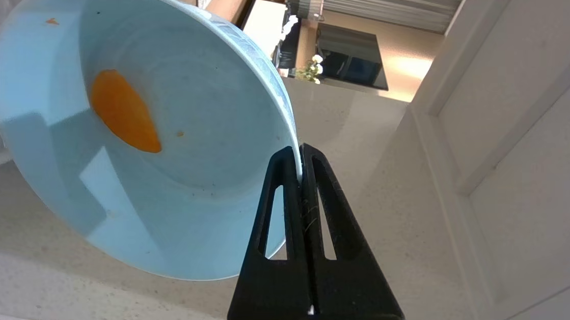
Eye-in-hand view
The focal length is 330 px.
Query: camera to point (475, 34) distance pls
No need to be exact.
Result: 58 centimeters
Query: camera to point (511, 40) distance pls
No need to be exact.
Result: 51 centimeters
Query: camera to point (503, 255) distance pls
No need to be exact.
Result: 46 centimeters
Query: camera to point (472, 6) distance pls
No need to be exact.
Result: 59 centimeters
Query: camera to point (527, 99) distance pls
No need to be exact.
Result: 46 centimeters
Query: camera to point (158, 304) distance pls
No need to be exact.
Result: 41 centimeters
